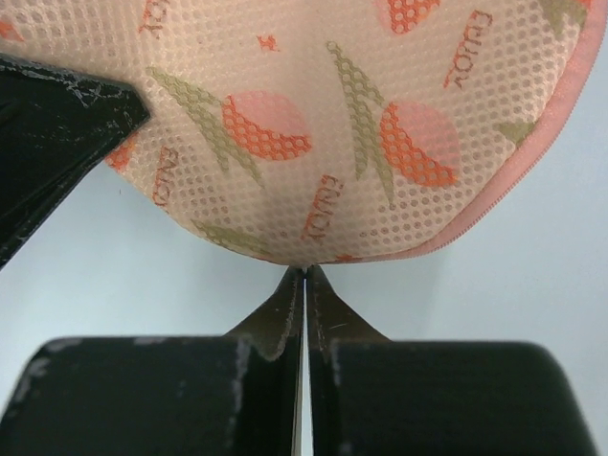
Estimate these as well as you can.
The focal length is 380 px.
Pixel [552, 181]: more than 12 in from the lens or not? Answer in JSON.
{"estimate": false}
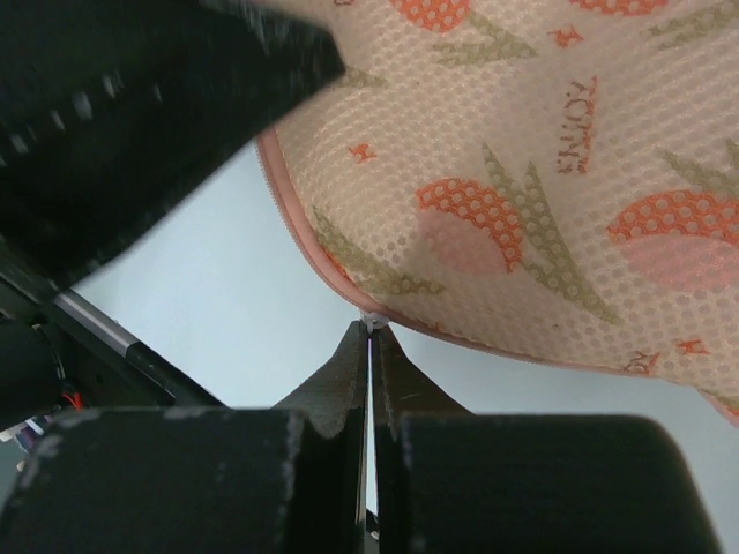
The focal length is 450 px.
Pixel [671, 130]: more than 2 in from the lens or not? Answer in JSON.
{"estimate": true}
